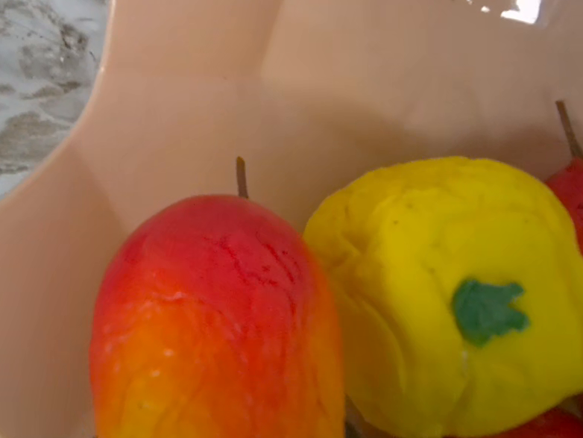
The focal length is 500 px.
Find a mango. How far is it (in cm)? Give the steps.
Pixel: (215, 351)
Edge pixels: (94, 407), (343, 403)
Size in pixels = √((343 - 94)² + (407 - 403)²) = 249 px
Physical size ≈ 3.7 cm
Distance from the camera = focal length × physical size / size in pixels = 500 × 3.7 / 249 = 7.4 cm
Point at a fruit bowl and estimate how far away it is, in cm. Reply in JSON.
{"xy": [364, 19], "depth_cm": 14.8}
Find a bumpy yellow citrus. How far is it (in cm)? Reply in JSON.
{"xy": [443, 242], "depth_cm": 10.5}
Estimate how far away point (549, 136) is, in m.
0.161
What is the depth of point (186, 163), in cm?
13.7
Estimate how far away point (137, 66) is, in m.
0.125
